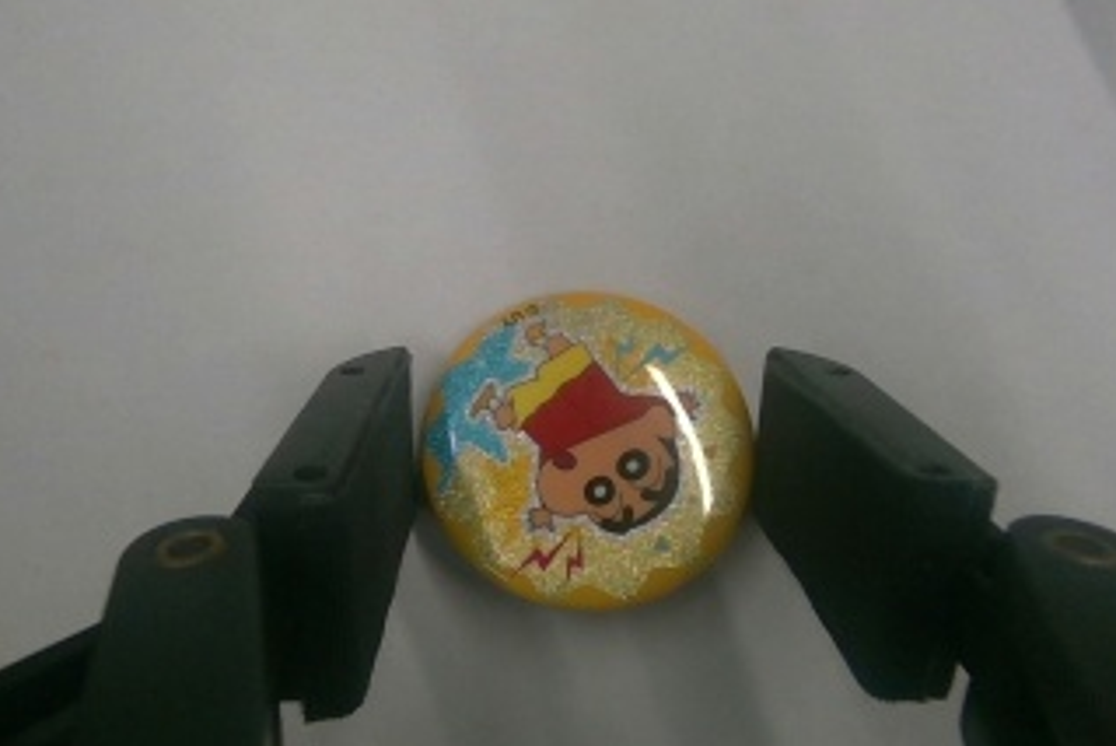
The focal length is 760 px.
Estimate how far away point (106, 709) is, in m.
0.049
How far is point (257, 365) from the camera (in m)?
0.110
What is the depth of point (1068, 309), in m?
0.114
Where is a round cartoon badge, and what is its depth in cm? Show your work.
Pixel: (585, 415)
Edge pixels: (587, 295), (587, 607)
Size in pixels = 607 - 295 = 312 px
Real size ≈ 4.1 cm
Depth = focal length × real size / size in pixels = 760 × 4.1 / 312 = 10.0 cm
